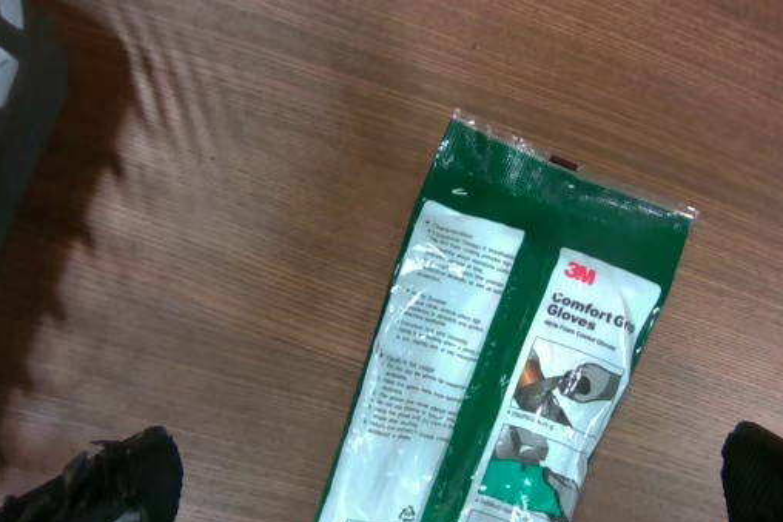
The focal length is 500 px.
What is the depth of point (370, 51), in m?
0.251
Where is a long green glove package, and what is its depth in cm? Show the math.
Pixel: (540, 259)
Edge pixels: (376, 329), (607, 423)
Span in pixels = √((607 − 376)² + (423 − 329)²) = 249 px
Real span ≈ 12.7 cm
Distance = focal length × real span ÷ span in pixels = 500 × 12.7 ÷ 249 = 25.5 cm
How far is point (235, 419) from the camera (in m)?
0.246
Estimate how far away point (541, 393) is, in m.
0.252
